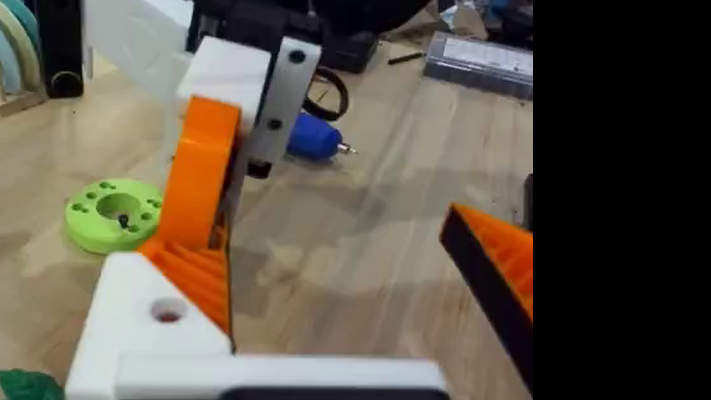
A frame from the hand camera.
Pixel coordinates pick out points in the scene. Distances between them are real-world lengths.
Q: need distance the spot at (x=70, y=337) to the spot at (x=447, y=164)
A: 47.0 cm
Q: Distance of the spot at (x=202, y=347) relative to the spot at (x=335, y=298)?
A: 29.7 cm
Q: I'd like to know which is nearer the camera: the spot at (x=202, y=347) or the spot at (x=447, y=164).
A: The spot at (x=202, y=347)
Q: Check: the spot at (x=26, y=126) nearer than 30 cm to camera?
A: No
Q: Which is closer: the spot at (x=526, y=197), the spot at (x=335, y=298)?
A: The spot at (x=335, y=298)
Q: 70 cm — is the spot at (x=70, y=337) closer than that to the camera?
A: Yes
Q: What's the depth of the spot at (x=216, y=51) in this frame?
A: 20.1 cm
